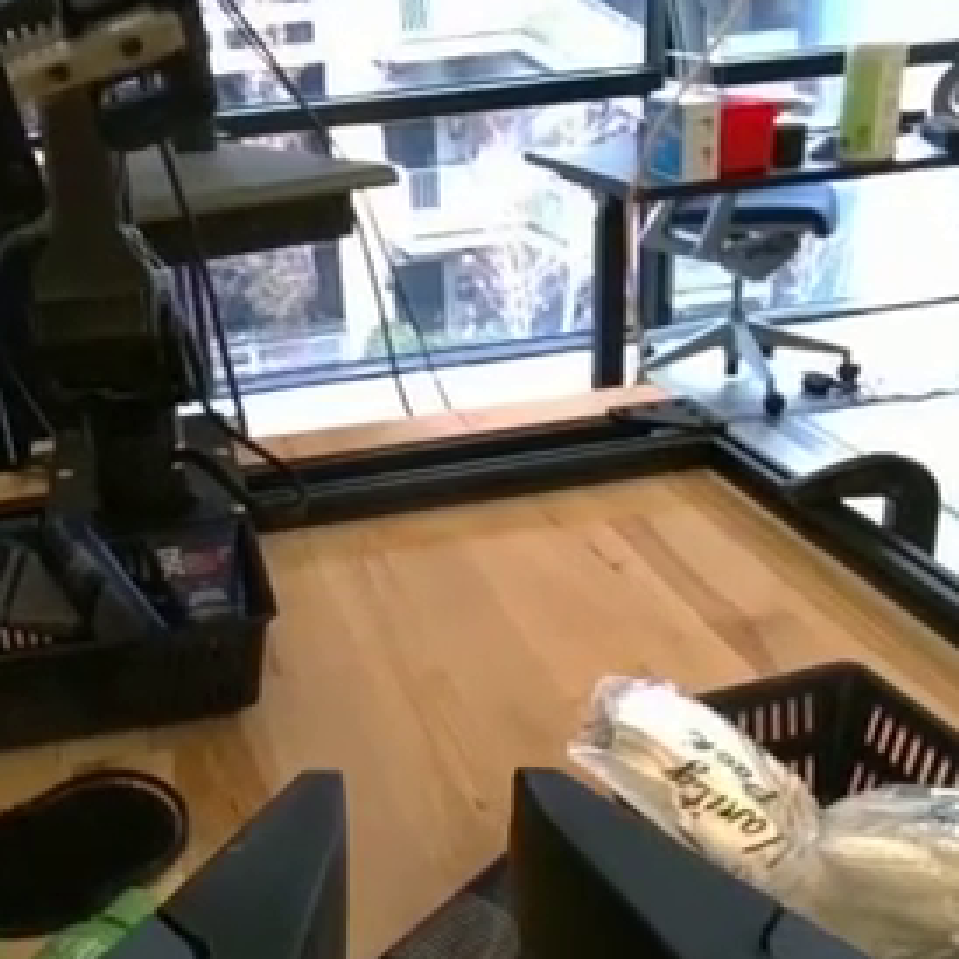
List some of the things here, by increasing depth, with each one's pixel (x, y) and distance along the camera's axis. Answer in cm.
- white plastic-wrapped package: [666, 754]; 34.0 cm
- cardboard box: [680, 131]; 215.1 cm
- red box: [747, 124]; 215.7 cm
- office chair: [754, 236]; 303.5 cm

